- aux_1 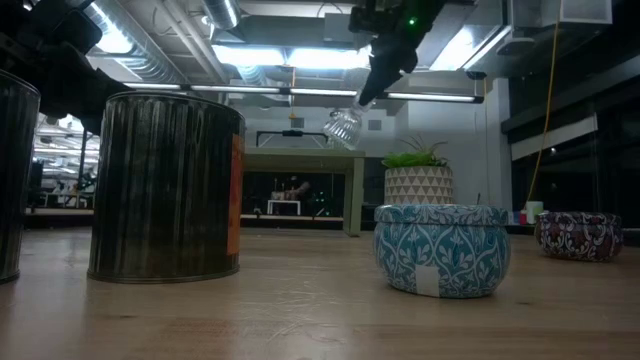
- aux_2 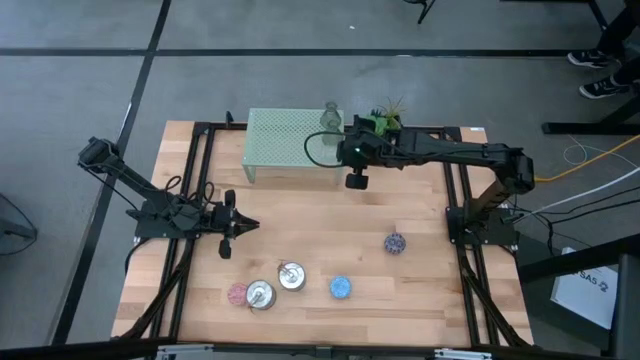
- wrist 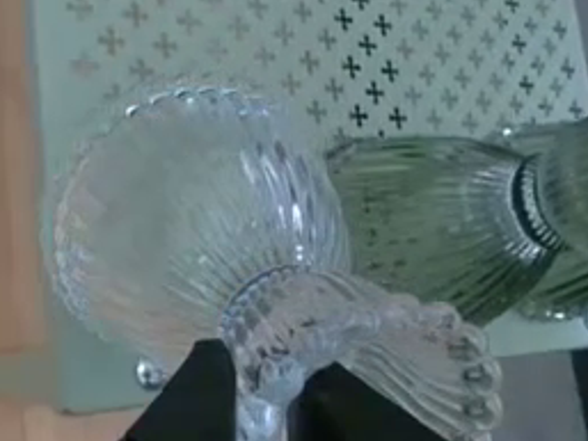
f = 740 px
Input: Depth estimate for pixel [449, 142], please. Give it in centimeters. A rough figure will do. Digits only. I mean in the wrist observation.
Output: 21
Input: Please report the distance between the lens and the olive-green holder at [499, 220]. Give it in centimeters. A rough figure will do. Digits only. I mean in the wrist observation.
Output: 19
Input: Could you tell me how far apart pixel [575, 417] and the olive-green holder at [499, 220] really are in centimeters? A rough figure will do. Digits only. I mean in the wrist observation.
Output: 174
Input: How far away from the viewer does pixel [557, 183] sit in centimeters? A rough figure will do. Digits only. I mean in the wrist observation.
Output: 18
